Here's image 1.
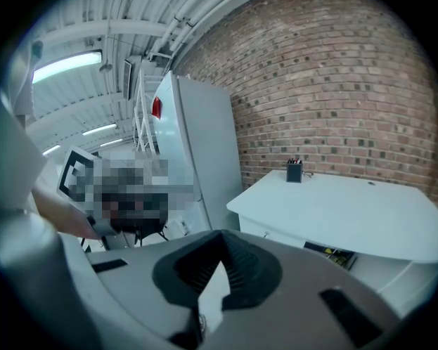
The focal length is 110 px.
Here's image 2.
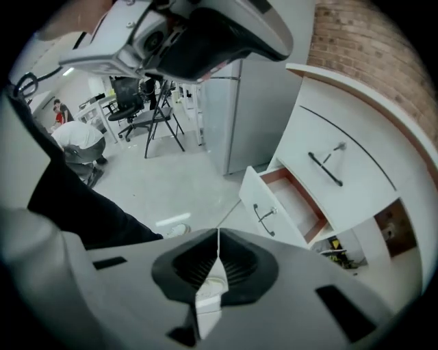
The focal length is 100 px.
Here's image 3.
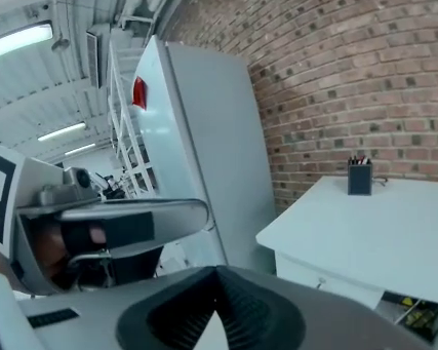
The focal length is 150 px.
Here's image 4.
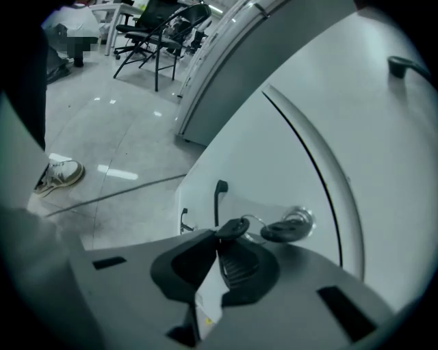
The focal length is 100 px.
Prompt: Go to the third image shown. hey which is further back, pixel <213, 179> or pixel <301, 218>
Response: Pixel <213, 179> is further.

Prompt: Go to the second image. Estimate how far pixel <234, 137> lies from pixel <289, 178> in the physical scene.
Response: That's roughly 385 millimetres.

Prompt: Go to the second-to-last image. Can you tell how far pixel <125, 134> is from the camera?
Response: Roughly 1471 millimetres from the viewpoint.

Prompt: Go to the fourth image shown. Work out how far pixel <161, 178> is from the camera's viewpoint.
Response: Roughly 431 millimetres from the viewpoint.

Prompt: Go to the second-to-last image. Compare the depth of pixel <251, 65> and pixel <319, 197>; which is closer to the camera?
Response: Pixel <319, 197> is nearer the lens.

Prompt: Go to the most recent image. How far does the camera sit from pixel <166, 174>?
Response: Estimated at 454 millimetres.

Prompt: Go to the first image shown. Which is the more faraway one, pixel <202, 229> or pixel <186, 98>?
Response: The farther one is pixel <202, 229>.

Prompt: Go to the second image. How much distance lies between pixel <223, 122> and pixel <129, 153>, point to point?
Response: Roughly 1322 millimetres in a straight line.

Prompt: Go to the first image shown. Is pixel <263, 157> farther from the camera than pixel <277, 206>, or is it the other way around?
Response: Pixel <263, 157>, by depth.

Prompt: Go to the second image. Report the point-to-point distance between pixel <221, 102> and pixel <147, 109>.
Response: They're about 3213 millimetres apart.

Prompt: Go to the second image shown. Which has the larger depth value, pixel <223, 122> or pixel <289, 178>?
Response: The more distant is pixel <223, 122>.

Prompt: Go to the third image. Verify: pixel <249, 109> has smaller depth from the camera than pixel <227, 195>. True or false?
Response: False.

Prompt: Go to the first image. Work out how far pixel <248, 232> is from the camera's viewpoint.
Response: It's about 510 millimetres away.

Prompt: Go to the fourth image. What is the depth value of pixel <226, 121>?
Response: About 489 millimetres from the camera.

